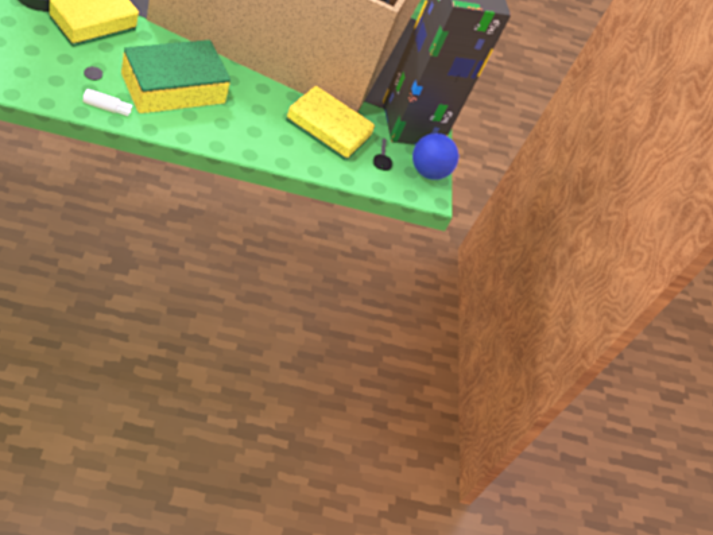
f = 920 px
range to the ball located at (436, 156): 3.7 feet
the sponge located at (93, 15) distance to camera: 3.7 feet
viewer distance to the spot at pixel (178, 272): 6.0 feet
depth to the plug located at (107, 103): 3.5 feet
the spot at pixel (390, 59) camera depth: 4.2 feet
distance from the sponge located at (93, 15) to the plug located at (107, 103): 0.4 feet
the spot at pixel (240, 398) minus the spot at pixel (236, 35) depth: 1.8 feet
